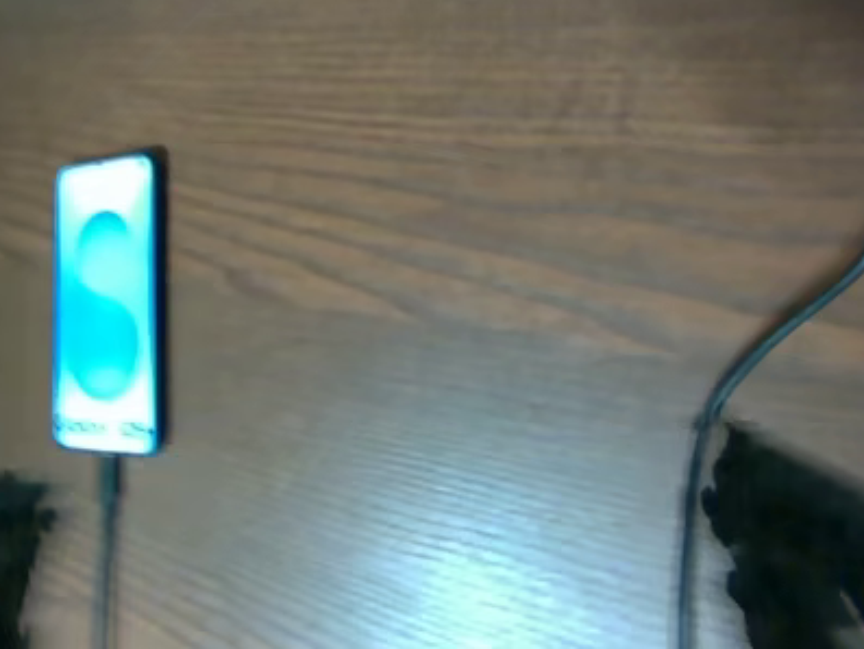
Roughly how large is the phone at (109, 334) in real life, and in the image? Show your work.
Physical size ≈ 15.8 cm
Edges: (109, 157), (109, 451)
Size in the image = 451 - 157 = 294 px
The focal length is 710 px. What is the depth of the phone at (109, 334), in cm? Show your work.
Depth = focal length * physical size / size in the image = 710 * 15.8 / 294 = 38.2 cm
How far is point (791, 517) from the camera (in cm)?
7.4
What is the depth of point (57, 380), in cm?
39.5
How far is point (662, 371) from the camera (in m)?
0.263
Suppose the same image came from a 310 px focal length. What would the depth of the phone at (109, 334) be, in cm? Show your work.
Depth = focal length * physical size / size in the image = 310 * 15.8 / 294 = 16.7 cm
